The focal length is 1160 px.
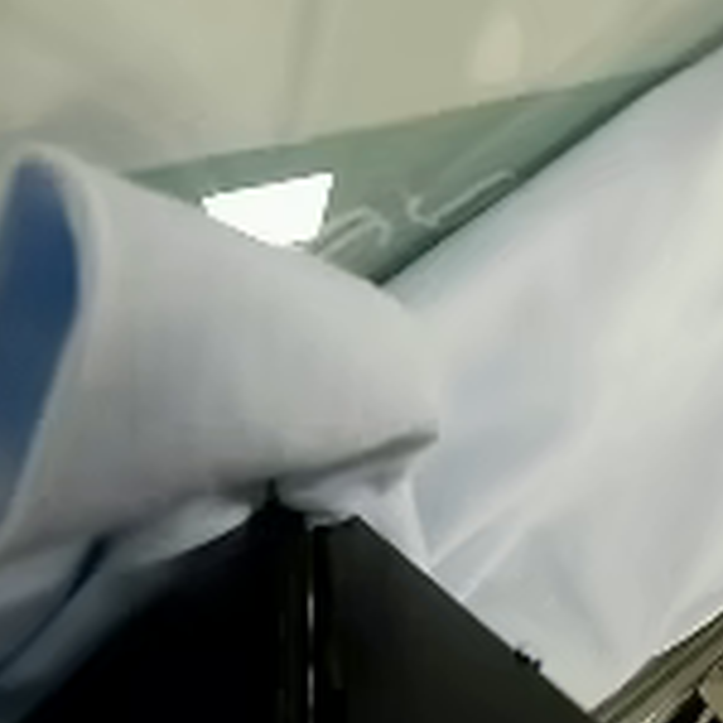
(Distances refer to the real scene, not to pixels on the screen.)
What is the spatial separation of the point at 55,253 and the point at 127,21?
0.03m

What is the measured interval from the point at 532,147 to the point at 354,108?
0.05 meters

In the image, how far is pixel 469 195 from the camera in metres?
0.20

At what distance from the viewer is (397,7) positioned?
16.2 cm

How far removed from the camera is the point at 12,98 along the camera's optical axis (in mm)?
127

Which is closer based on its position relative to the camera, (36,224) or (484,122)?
(36,224)

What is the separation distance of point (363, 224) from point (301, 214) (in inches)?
0.61

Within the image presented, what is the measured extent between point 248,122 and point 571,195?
87 millimetres

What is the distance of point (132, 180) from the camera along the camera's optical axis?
14.7 cm

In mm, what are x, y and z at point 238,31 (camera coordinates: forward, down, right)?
(145, -41, -15)

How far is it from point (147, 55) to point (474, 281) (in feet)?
0.31

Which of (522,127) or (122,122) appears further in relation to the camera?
(522,127)

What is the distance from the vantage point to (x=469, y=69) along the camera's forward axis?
0.18 meters

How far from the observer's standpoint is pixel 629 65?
0.21m

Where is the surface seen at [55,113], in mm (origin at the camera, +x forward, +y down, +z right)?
(133, -29, -35)

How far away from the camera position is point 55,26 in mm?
126

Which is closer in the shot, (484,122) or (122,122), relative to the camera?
(122,122)

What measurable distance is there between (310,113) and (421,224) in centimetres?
4.1

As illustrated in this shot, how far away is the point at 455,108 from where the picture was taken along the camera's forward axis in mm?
185

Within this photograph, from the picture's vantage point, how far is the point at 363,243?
0.19 m

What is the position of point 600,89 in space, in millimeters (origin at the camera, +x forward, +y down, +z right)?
(212, -50, 43)
